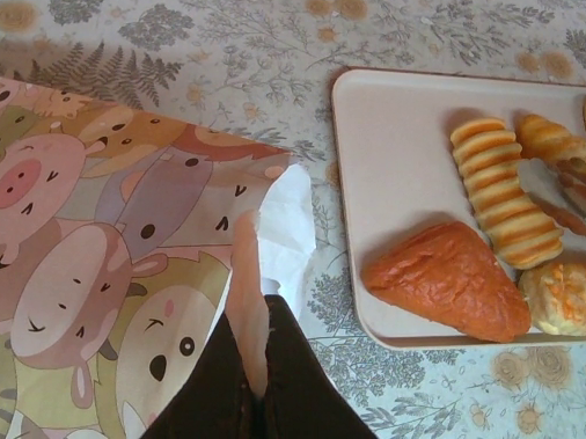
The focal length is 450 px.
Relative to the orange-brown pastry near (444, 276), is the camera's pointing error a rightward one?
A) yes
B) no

B)

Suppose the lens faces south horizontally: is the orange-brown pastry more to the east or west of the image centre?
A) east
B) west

B)

